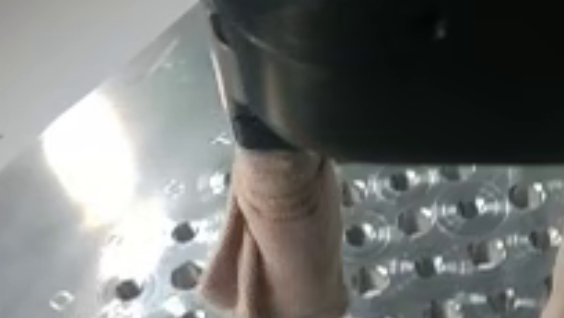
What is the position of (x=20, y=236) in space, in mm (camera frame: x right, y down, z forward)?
(-66, 20, 227)

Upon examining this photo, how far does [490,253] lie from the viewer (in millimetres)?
192

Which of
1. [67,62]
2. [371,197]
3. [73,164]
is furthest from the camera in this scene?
[67,62]

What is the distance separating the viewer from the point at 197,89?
25.4 cm

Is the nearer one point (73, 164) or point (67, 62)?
point (73, 164)

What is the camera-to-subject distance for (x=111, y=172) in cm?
23.7

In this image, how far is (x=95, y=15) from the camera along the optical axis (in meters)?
0.293

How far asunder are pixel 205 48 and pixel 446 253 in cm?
10.9

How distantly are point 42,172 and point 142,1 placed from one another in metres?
0.078

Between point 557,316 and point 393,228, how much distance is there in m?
0.057

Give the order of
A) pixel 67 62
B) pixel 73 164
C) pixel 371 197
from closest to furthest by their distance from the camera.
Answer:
pixel 371 197 < pixel 73 164 < pixel 67 62

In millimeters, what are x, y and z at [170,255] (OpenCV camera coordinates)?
(-27, 24, 212)

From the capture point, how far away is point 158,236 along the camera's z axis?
21.7cm

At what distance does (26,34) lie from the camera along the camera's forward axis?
0.294 meters

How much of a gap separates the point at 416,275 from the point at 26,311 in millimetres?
93

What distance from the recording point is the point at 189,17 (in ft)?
0.913

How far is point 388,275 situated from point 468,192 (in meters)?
0.031

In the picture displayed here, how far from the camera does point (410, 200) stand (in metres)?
0.207

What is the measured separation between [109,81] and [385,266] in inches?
4.40

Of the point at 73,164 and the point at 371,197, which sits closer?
the point at 371,197

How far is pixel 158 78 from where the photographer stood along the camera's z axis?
261 mm

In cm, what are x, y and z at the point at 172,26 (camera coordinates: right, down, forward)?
(-3.3, -4.1, 27.5)
